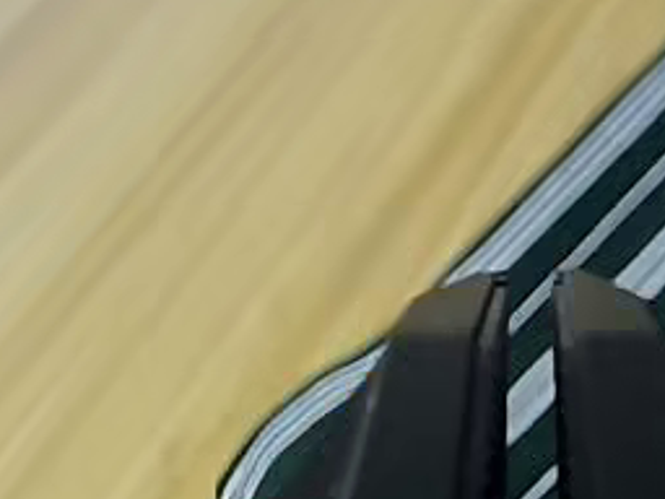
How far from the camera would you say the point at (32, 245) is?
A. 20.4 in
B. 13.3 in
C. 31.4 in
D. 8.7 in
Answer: B.
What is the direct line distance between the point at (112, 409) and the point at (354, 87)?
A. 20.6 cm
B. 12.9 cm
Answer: B.
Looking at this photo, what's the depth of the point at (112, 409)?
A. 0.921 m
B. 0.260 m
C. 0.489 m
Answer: B.
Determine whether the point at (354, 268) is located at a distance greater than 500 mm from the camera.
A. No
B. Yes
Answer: A.
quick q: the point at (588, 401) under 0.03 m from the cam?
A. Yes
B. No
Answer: B.
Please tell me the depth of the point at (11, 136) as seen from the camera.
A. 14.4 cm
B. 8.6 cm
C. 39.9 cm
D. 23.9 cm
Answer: C.
